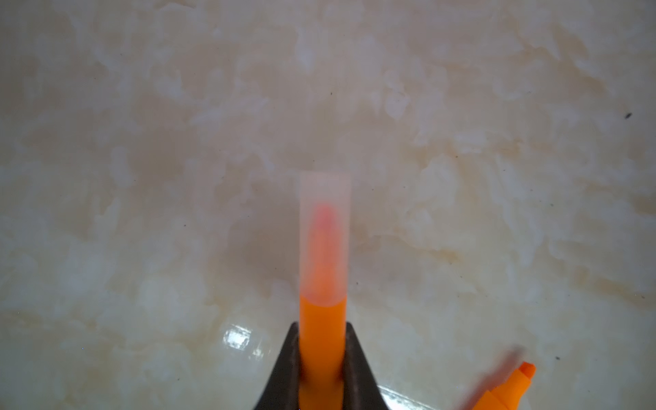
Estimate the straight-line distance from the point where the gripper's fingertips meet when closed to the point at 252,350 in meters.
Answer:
0.069

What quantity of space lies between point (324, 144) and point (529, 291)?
14.8 centimetres

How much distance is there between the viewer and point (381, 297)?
13.9 centimetres

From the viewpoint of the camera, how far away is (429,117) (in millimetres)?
144

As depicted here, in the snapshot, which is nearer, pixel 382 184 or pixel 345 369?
pixel 345 369

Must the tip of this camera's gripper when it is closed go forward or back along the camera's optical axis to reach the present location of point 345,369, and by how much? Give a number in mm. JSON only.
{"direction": "back", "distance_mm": 26}

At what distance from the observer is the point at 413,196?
0.141 metres

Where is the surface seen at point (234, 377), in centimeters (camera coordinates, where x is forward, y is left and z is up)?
(13.9, 5.1, -9.8)

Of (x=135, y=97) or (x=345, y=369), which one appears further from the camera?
(x=135, y=97)

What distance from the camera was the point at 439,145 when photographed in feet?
0.468

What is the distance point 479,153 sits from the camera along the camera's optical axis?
142mm

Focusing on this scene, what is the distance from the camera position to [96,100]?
0.150 m

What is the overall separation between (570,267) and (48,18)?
365mm

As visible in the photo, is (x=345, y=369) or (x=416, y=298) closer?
(x=345, y=369)

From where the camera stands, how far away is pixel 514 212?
0.139 m

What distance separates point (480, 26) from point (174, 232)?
22.8 cm

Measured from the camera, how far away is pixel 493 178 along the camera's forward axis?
0.462ft

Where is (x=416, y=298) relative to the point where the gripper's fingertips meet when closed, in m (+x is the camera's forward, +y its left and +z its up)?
(0.045, -0.060, -0.002)

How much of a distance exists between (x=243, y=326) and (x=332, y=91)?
0.483 feet

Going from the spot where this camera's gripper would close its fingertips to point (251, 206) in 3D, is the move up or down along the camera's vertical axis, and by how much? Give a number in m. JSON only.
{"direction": "up", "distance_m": 0.049}

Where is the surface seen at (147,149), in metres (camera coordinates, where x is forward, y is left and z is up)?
(0.147, 0.110, 0.033)

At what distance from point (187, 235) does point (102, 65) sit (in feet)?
0.395

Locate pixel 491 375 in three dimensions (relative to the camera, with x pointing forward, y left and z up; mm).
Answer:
(135, -102, -94)

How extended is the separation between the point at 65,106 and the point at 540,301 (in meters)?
0.319

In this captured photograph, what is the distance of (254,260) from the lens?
0.467 feet
